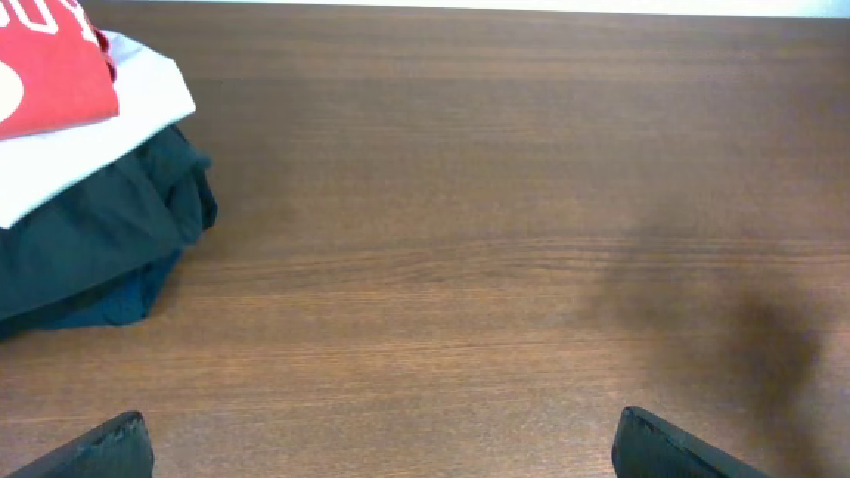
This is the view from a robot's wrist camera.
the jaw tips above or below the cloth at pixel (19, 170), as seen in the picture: Below.
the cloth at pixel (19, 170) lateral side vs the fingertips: Left.
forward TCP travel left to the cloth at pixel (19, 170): 7.9 inches.
